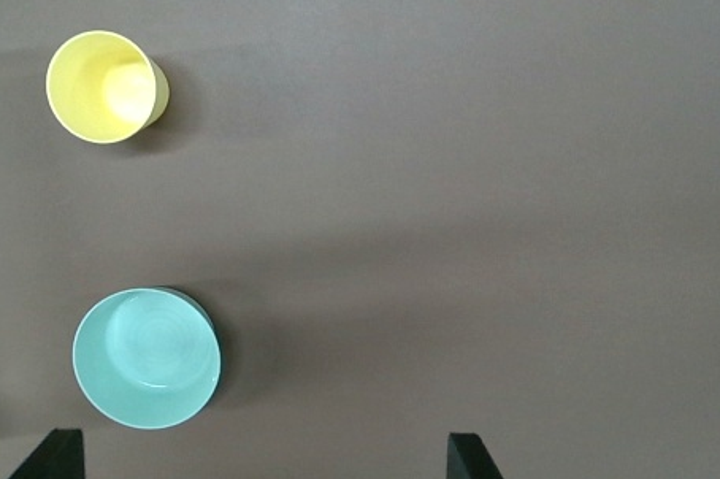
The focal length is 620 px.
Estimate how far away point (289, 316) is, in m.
0.530
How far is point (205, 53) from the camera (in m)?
0.497
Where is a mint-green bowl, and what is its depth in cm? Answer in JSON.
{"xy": [146, 344], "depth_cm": 53.6}
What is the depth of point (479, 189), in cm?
51.0
